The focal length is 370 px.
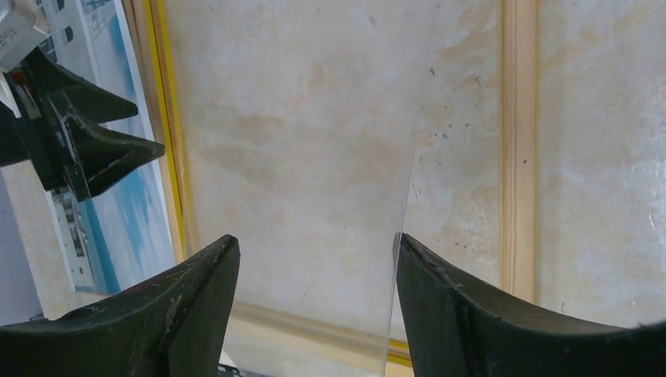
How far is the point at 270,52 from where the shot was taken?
303 millimetres

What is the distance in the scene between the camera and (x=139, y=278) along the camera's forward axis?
46.4cm

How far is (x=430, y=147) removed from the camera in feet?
0.827

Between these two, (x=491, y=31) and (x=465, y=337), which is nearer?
(x=465, y=337)

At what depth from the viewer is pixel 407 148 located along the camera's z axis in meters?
0.260

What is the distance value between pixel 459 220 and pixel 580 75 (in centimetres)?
10.9

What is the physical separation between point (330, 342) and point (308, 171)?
0.504ft

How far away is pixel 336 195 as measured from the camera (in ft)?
0.976

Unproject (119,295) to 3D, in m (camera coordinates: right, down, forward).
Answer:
(-0.050, 0.025, 0.085)

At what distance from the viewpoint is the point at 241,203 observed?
0.353 meters

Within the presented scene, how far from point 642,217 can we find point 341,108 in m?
0.195

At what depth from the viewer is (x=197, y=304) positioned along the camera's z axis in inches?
3.85

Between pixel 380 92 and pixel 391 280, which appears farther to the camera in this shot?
pixel 391 280

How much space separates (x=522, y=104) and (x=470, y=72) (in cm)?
3.6

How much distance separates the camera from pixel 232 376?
16.15 inches

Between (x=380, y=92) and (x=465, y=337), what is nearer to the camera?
(x=465, y=337)

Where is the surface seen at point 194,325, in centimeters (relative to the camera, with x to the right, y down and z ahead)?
(-3.6, 3.6, 9.6)

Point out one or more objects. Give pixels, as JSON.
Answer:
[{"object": "clear sheet", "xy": [304, 153]}]
